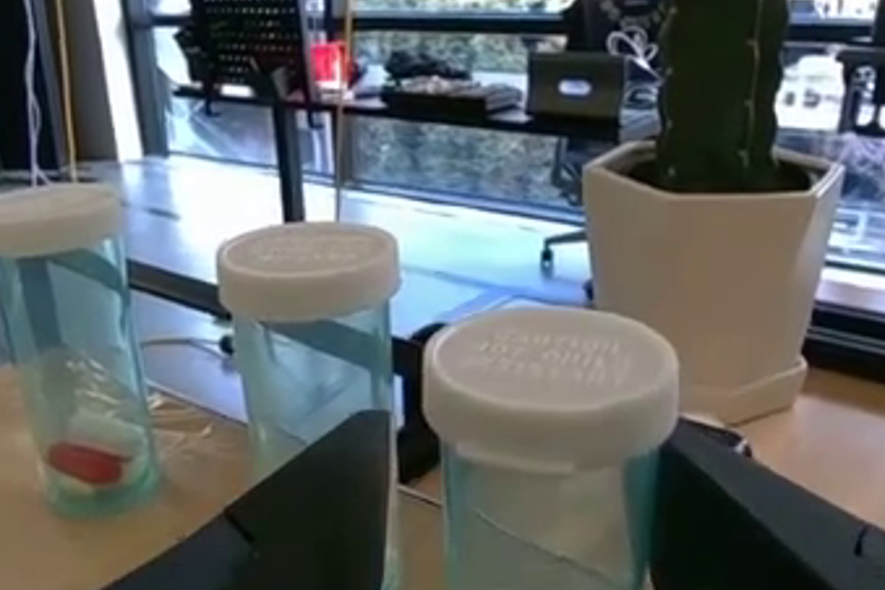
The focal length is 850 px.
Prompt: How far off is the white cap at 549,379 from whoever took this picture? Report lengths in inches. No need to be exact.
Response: 4 inches

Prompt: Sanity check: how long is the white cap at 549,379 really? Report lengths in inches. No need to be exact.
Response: 1 inch

